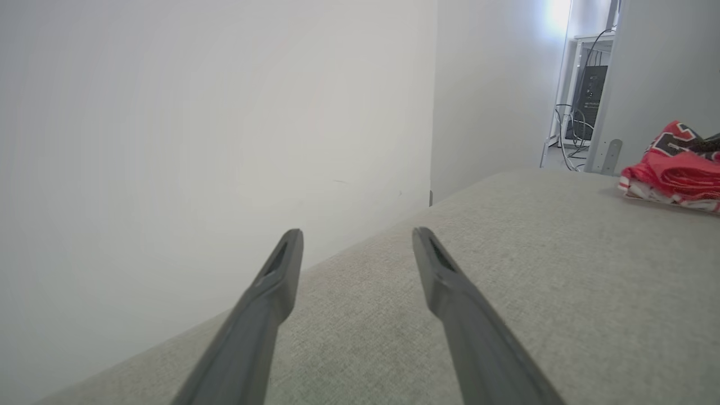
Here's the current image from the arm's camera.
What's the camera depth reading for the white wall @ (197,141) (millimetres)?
around 302 mm
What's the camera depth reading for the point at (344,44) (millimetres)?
around 400 mm
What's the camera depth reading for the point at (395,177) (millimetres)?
around 542 mm
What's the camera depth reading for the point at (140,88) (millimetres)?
around 257 mm
